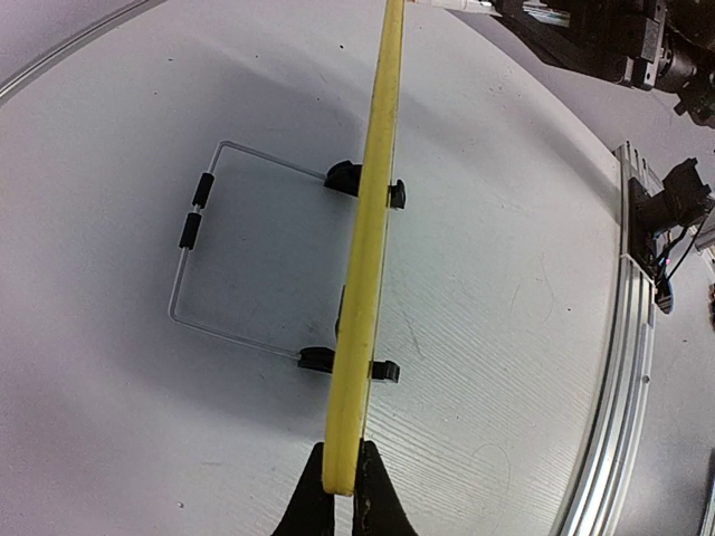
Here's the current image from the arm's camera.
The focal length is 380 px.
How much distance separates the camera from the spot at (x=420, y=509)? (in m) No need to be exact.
0.25m
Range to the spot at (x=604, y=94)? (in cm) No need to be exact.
55cm
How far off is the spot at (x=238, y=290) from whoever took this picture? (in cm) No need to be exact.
27cm
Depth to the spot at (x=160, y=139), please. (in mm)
290mm
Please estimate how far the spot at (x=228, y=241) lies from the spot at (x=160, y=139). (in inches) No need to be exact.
5in
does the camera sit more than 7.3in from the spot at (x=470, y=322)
yep
